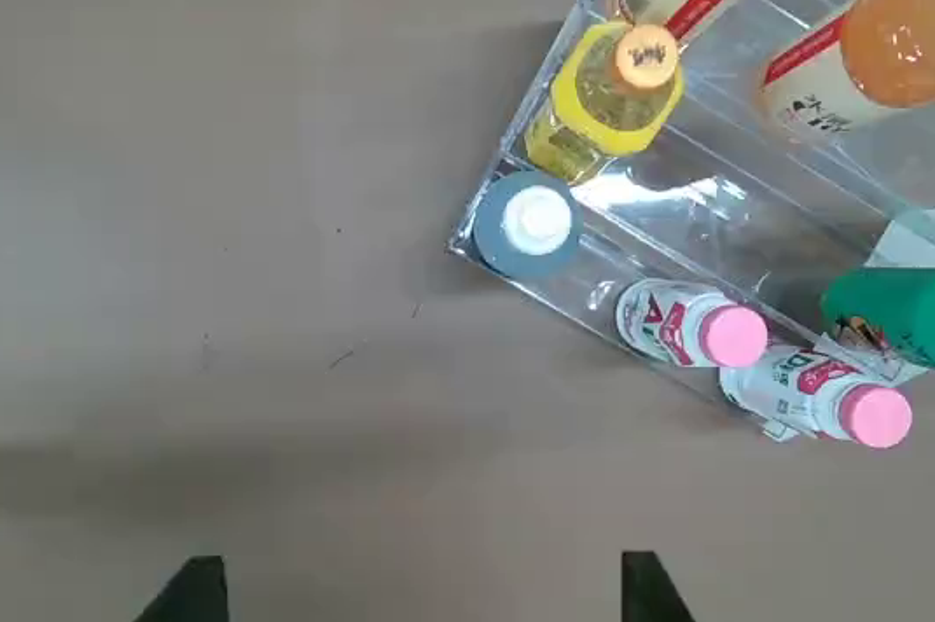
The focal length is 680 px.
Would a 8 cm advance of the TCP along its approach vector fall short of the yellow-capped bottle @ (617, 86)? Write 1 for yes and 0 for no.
1
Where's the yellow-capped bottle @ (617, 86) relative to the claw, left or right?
right
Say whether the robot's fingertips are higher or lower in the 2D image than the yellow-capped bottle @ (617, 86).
lower
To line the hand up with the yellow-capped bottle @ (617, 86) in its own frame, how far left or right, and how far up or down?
right: 7.7 cm and up: 14.3 cm
